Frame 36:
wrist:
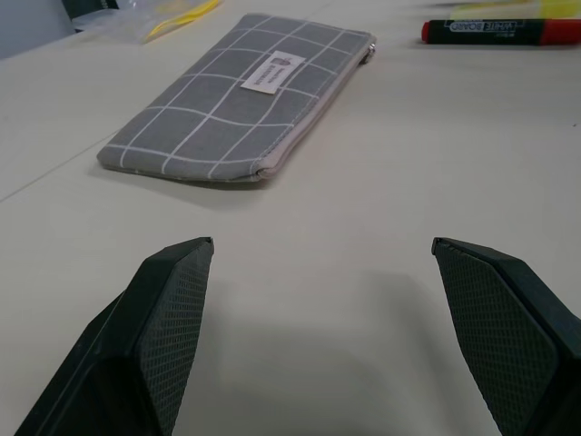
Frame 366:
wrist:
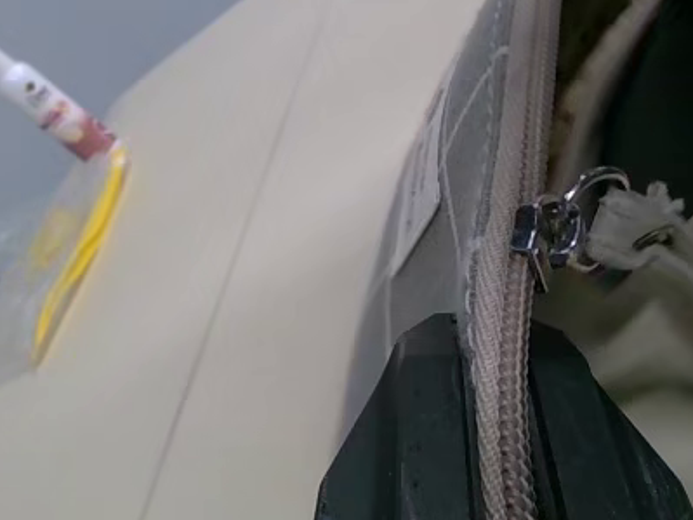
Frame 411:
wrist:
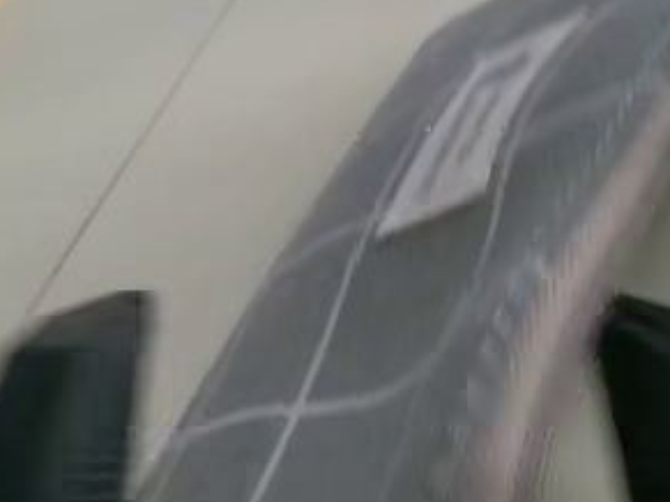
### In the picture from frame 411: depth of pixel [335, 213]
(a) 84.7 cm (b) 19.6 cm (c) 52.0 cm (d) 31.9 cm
b

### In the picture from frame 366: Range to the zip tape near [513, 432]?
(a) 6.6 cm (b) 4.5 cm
a

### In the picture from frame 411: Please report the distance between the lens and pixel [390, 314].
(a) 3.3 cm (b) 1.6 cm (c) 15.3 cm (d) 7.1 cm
c

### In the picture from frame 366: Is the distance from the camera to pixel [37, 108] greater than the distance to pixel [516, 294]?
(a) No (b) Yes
b

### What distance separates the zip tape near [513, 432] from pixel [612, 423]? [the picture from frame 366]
1.1 cm.

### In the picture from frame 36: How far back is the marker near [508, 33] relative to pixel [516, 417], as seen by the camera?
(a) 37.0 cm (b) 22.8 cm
b

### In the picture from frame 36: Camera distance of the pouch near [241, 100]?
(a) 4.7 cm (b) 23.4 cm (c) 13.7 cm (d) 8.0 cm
b

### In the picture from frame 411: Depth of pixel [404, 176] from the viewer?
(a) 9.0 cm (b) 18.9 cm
b

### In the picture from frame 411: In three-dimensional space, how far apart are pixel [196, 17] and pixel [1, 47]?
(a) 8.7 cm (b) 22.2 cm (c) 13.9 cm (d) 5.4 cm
c

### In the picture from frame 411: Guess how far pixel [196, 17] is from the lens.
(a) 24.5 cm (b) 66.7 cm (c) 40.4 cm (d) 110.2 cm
c

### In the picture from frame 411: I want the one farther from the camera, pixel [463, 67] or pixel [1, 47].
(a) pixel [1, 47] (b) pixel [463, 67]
a

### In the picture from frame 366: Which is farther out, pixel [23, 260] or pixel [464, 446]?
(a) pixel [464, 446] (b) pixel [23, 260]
b

